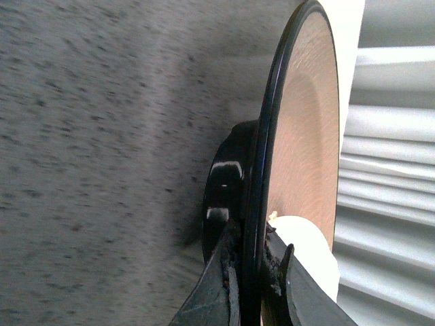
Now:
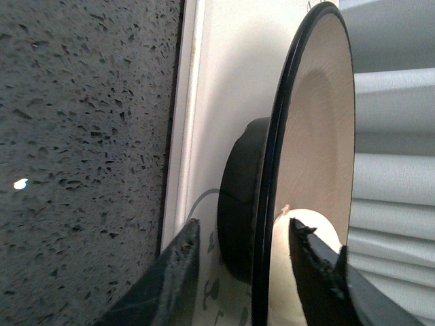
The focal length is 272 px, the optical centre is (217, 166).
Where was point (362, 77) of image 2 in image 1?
[373, 55]
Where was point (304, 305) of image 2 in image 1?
on the gripper
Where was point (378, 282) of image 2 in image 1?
[369, 186]
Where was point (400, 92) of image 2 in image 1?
[397, 67]
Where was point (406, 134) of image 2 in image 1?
[399, 94]
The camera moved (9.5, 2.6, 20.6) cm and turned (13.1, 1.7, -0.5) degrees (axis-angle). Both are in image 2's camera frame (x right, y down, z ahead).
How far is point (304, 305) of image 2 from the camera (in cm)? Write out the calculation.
Match in image 1: it moves with the camera, so can't triangulate
Estimated depth ≈ 8.6 cm
